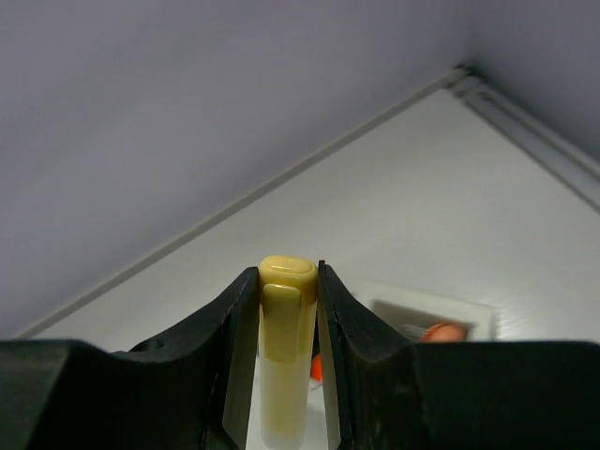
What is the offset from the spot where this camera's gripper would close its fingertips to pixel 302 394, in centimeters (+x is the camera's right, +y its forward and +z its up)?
(0.5, 3.0, -6.2)

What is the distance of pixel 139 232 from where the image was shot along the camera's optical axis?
2.057 feet

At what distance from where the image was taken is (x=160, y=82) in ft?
1.55

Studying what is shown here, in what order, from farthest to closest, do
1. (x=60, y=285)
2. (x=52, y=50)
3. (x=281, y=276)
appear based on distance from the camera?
1. (x=60, y=285)
2. (x=52, y=50)
3. (x=281, y=276)

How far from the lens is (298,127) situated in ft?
1.93

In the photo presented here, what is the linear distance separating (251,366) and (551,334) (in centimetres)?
33.9

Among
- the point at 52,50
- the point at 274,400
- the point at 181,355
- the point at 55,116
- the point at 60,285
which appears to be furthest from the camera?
the point at 60,285

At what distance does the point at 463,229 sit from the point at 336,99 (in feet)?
0.93

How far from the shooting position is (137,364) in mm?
42

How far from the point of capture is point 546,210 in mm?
403

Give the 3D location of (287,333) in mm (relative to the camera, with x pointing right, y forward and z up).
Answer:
(-6, 153, -44)

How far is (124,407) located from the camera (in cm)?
4.2

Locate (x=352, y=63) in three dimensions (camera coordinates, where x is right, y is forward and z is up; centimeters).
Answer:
(7.4, 54.2, 24.2)

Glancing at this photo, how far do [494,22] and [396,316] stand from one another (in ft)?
1.45

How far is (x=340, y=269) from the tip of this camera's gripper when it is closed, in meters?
0.33

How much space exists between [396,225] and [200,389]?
1.422ft

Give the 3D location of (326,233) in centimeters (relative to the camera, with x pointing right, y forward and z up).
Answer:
(3.4, 51.2, -0.9)

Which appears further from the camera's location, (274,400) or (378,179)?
(378,179)

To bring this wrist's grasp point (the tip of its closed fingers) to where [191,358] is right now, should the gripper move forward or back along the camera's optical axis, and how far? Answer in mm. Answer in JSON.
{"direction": "back", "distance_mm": 86}

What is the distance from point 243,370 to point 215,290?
1.503 ft

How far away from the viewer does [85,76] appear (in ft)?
1.44

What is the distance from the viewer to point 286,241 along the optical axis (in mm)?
534

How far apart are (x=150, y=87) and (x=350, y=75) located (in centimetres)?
28.3

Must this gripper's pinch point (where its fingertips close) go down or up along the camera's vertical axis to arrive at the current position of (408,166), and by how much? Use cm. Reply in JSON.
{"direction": "up", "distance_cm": 10.5}

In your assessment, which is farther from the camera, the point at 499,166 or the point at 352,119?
the point at 352,119

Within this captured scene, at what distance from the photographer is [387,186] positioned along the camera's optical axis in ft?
1.68

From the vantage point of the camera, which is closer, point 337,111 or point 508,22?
point 508,22
